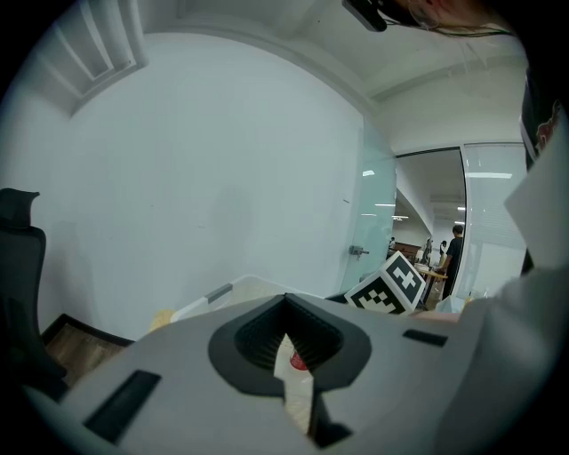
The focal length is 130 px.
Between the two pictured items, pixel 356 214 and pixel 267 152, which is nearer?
pixel 267 152

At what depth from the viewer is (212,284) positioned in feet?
2.303

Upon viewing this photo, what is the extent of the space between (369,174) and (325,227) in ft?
2.417

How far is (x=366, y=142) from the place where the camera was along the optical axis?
1.091 metres

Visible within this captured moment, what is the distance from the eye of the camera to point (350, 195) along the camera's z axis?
113.3cm

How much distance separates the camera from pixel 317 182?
0.950m

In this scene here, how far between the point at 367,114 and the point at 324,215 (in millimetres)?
2029

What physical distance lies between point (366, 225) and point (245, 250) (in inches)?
43.40

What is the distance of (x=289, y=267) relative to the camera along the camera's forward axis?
0.927 meters

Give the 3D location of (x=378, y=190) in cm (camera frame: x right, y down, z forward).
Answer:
(100.4, -39.3, 123.1)

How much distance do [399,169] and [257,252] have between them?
287.2cm

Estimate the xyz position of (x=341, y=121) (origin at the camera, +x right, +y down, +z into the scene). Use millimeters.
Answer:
(542, -994, 1005)

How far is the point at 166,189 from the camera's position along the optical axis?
54.4cm

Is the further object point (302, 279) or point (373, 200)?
point (373, 200)

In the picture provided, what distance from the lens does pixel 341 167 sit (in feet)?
3.435

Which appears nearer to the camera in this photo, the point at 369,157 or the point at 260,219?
the point at 260,219

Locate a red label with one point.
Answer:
(299, 363)

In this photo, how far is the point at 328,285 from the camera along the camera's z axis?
3.762 ft
